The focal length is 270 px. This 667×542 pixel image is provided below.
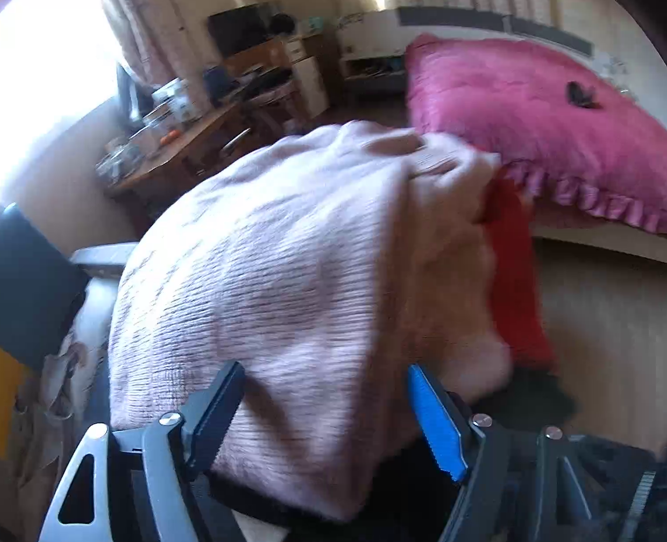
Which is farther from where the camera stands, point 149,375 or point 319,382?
point 149,375

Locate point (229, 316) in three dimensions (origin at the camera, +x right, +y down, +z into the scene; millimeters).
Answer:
(-49, 21, 120)

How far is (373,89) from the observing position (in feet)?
6.210

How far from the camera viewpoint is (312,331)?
0.112 meters

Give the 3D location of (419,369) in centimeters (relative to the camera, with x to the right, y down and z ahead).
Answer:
(3.5, 3.9, 9.9)

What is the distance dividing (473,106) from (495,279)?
59.5 cm

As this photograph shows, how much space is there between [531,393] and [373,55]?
253.8cm

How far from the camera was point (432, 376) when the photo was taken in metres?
0.094

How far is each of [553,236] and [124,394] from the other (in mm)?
1039

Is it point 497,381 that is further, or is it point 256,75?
point 256,75

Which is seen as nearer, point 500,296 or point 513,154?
point 500,296

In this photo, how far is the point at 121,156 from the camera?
2.561ft

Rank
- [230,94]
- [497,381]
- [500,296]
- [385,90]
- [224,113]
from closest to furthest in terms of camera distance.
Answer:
[497,381] → [500,296] → [224,113] → [230,94] → [385,90]

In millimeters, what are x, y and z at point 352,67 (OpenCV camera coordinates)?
(173, -1793, 1902)

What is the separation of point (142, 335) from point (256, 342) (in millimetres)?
96

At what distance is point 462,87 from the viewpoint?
1.932 ft

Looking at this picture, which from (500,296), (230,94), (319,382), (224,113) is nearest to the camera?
(319,382)

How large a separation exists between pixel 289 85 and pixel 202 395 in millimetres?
1662

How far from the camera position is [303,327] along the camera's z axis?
0.113 metres

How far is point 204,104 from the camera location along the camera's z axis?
106.5cm

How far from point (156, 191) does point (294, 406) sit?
1.287 metres

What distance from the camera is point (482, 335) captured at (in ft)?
0.452

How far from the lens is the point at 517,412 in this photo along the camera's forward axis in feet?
0.428
